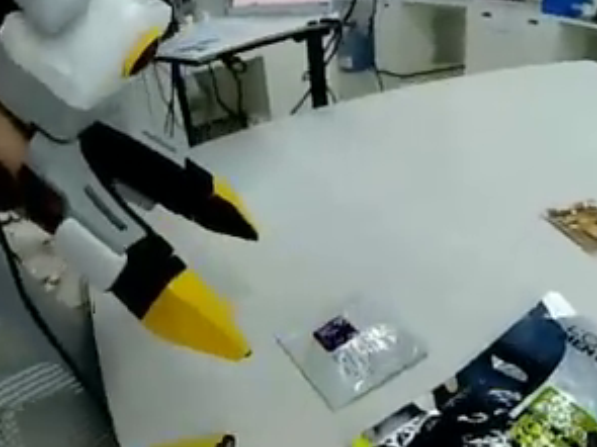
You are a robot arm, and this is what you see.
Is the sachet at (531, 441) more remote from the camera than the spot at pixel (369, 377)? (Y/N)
N

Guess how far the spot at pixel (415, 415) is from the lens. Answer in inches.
7.4 in

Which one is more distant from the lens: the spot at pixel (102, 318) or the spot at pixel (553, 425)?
the spot at pixel (102, 318)

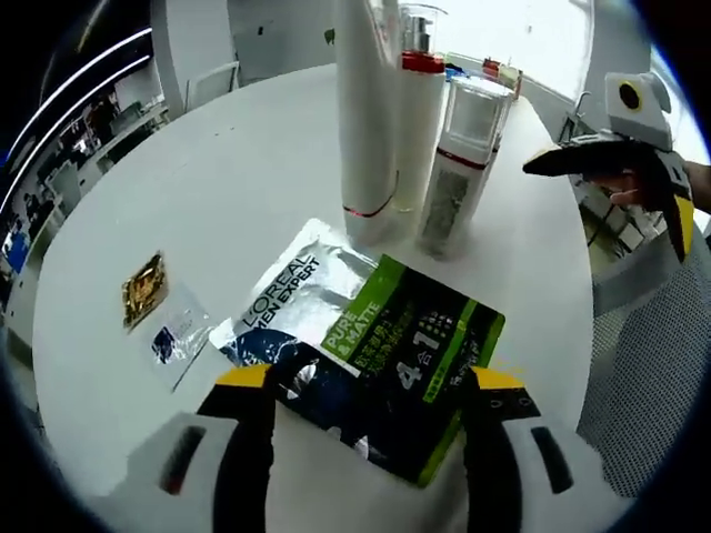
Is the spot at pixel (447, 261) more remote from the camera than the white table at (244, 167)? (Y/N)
N

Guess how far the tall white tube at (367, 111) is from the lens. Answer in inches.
3.6 in

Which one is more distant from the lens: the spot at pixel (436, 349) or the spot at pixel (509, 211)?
the spot at pixel (509, 211)

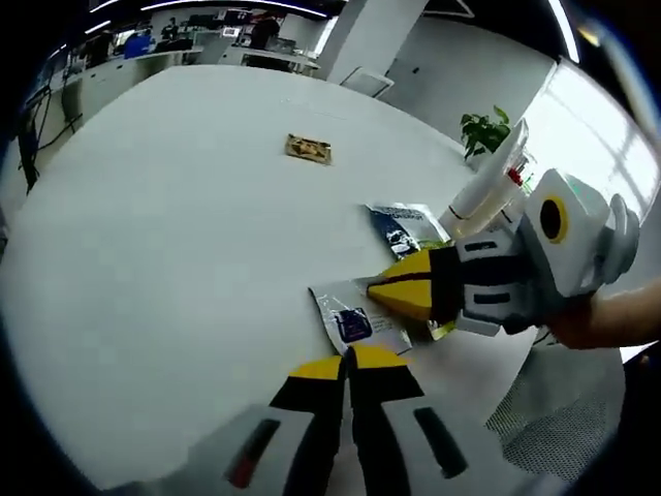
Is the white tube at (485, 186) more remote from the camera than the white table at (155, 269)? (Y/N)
Y

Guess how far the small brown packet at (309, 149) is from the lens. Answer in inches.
10.7 in

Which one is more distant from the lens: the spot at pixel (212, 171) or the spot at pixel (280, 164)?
the spot at pixel (280, 164)

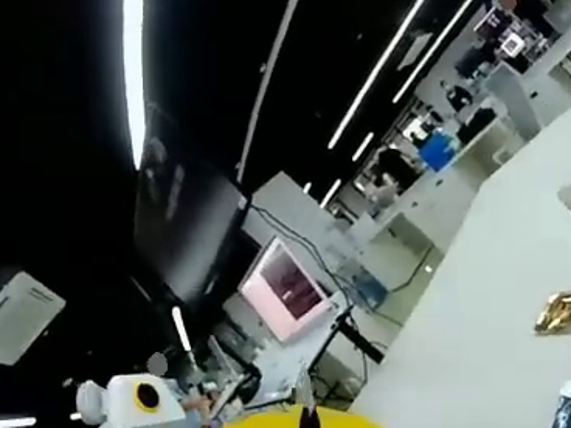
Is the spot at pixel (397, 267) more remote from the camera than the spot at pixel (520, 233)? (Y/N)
Y

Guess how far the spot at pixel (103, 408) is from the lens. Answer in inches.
7.9 in

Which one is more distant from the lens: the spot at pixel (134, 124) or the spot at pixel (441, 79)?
the spot at pixel (441, 79)

